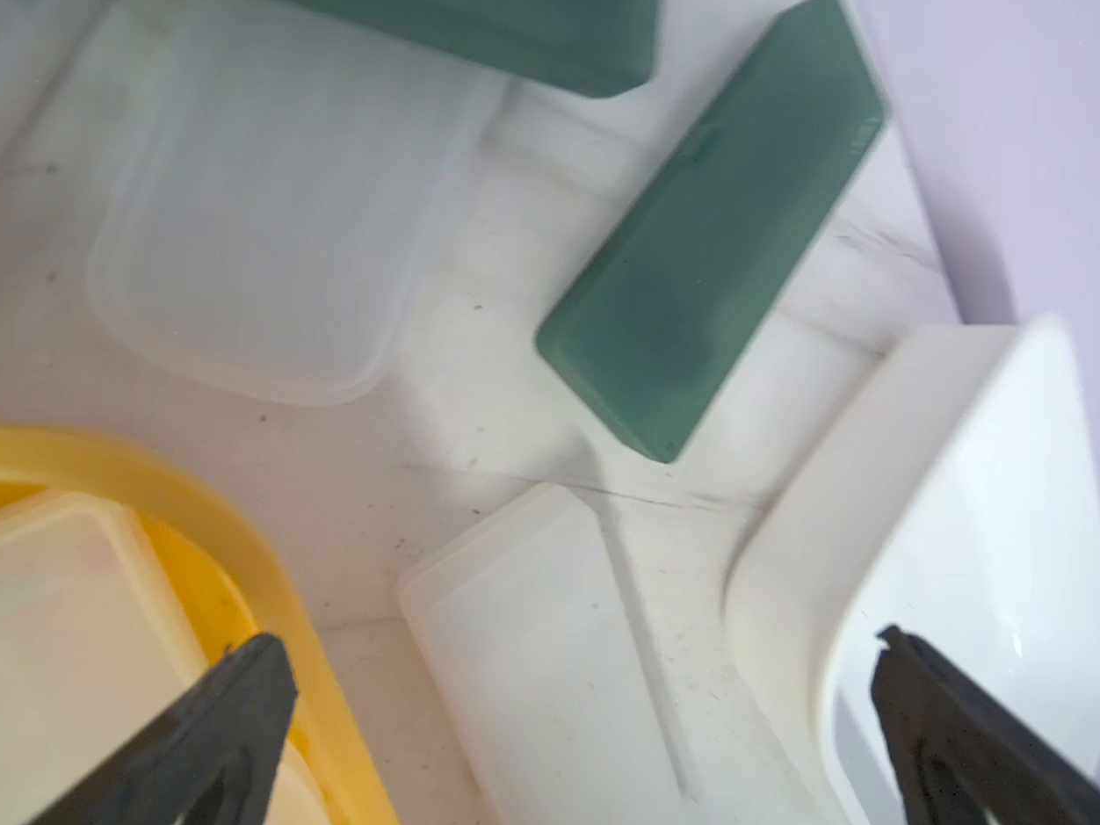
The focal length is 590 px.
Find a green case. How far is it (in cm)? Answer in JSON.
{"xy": [646, 332], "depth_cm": 21.7}
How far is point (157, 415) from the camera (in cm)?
15.6
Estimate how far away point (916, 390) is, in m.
0.294
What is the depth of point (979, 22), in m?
0.304
